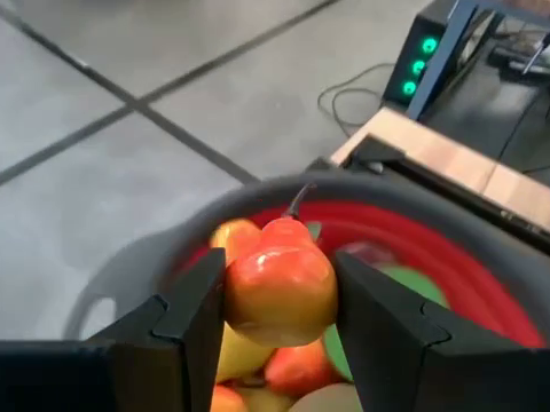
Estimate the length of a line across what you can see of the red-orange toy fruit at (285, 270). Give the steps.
Real span: about 2.6 cm
Edge pixels: (226, 287), (327, 259)
Span in pixels = sqrt((327 - 226)^2 + (287 - 259)^2) = 105 px
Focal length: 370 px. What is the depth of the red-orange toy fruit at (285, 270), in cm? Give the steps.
Distance from the camera = focal length * real span / span in pixels = 370 * 2.6 / 105 = 9.2 cm
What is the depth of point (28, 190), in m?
1.519
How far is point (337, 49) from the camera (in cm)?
241.3
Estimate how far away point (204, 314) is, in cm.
7.2
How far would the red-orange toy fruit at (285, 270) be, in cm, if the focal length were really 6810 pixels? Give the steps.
Distance from the camera = focal length * real span / span in pixels = 6810 * 2.6 / 105 = 168.6 cm
